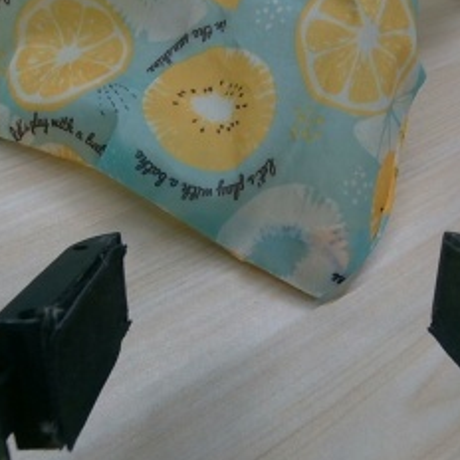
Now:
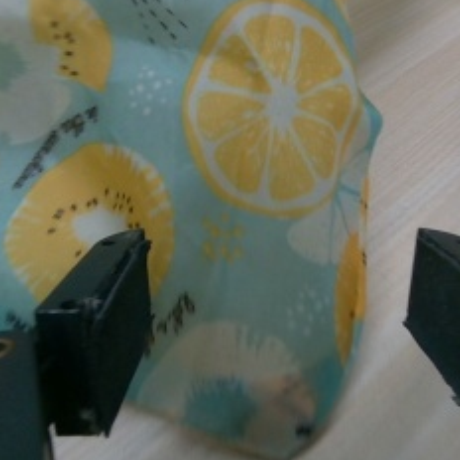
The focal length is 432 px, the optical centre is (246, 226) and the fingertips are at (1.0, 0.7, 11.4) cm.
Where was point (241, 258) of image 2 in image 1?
[318, 139]
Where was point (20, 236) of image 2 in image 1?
[153, 101]
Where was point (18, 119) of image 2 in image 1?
[159, 22]
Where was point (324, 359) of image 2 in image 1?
[360, 228]
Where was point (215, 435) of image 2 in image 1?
[271, 271]
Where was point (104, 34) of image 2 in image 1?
out of view
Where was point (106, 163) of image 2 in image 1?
[225, 62]
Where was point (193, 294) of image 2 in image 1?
[277, 160]
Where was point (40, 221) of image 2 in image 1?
[168, 95]
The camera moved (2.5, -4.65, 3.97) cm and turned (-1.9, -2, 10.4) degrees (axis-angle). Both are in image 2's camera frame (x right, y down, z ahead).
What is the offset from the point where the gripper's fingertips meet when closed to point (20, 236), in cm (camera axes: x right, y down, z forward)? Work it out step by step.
Same point in image 1: (153, 101)
Lens distortion: small
With the camera's turn undone = (153, 101) rotated by (1.9, 2, -10.4) degrees = (145, 104)
Disparity in y = 104 - 236 = -132 px
Pixels from centre = 104 - 226 = -122 px
Depth = (focal length · move down - pixels from centre · move ahead) / disparity = (432 · (-4.65) - (-122) · 3.97) / (-132) = (-2008.8 - (-484.34)) / (-132) = -1524.46 / (-132) = 11.5 cm
Right of the camera = (x - centre x) · depth / focal length = (20 - 246) · 11.5 / 432 = -6.0 cm
Down from the camera = (y - centre y) · depth / focal length = (236 - 226) · 11.5 / 432 = 0.3 cm
Offset = (right, down, depth) - fingertips = (-6.0, 0.3, 11.5) - (1.0, 0.7, 11.4) = (-7.0, -0.4, 0.1) cm
Would the fingertips close on that exact spot? no
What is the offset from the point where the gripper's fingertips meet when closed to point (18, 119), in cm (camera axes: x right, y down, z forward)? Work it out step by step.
Same point in image 1: (159, 22)
Lens distortion: small
With the camera's turn undone = (159, 22) rotated by (1.9, 2, -10.4) degrees = (136, 24)
Disparity in x = 136 - 18 = 118 px
Pixels from centre = 136 - 246 = -110 px
Depth = (focal length · move right - pixels from centre · move ahead) / disparity = (432 · 2.5 - (-110) · 3.97) / 118 = (1080 - (-436.7)) / 118 = 1516.7 / 118 = 12.9 cm
Right of the camera = (x - centre x) · depth / focal length = (18 - 246) · 12.9 / 432 = -6.8 cm
Down from the camera = (y - centre y) · depth / focal length = (119 - 226) · 12.9 / 432 = -3.2 cm
Offset = (right, down, depth) - fingertips = (-6.8, -3.2, 12.9) - (1.0, 0.7, 11.4) = (-7.8, -3.9, 1.5) cm
Would the fingertips close on that exact spot? no
